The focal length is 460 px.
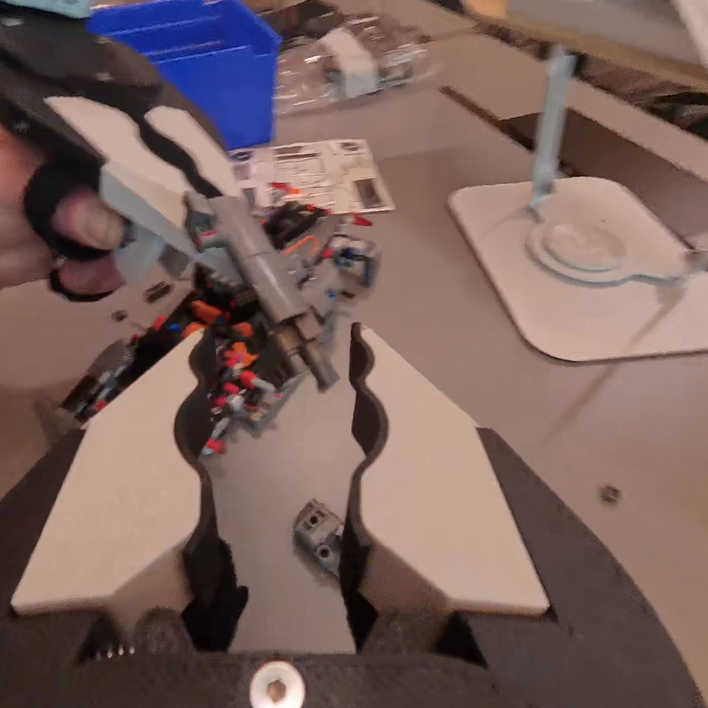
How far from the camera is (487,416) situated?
1.036 ft

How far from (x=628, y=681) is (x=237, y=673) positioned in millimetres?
46

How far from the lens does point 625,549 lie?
0.266 meters

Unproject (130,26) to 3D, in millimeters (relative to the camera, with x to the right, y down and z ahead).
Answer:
(-284, -407, 554)

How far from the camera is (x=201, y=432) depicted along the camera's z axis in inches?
3.94

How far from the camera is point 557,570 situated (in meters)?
0.070

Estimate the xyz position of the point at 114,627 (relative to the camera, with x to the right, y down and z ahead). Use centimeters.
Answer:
(-3.3, 3.8, 5.7)

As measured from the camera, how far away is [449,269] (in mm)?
413

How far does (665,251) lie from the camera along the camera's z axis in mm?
436

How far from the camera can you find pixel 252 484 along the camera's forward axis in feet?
0.879

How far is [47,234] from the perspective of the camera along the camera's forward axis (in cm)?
17.9

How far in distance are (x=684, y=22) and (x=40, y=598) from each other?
0.361 m

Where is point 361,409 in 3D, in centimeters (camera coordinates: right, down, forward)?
(0.0, 1.3, 10.7)

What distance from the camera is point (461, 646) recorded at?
0.209 feet
